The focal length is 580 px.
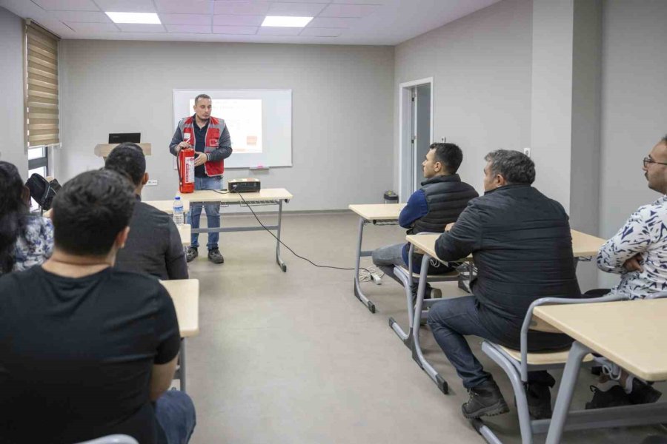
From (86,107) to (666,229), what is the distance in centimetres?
747

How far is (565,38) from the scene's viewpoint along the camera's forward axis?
415 centimetres

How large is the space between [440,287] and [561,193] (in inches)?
46.7

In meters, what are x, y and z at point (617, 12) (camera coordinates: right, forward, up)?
(2.00, 4.07, 1.47)

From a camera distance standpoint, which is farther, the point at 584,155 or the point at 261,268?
the point at 261,268

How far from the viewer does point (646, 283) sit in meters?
2.30

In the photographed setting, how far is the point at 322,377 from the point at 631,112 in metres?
2.81

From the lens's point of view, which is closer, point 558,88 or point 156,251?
point 156,251

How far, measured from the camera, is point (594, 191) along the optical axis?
14.0 ft

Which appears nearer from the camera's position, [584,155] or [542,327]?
[542,327]

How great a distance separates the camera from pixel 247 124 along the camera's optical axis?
8.29 m

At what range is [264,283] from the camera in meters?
4.89

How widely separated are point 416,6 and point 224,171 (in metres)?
3.77

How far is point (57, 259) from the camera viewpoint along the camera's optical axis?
1.26 metres

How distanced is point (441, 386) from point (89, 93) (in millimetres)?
6747

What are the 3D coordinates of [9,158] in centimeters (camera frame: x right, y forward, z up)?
(-316, 565, 62)

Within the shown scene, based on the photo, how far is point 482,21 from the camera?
5969mm

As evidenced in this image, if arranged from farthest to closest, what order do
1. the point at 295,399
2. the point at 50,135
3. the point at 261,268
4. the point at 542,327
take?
the point at 50,135 → the point at 261,268 → the point at 295,399 → the point at 542,327

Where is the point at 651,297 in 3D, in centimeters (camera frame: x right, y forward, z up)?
(118, 215, -28)

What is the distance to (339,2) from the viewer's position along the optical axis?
18.2ft

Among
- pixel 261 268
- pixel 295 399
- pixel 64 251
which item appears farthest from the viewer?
pixel 261 268

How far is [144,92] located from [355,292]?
5017 mm

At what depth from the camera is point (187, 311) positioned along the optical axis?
6.38 ft
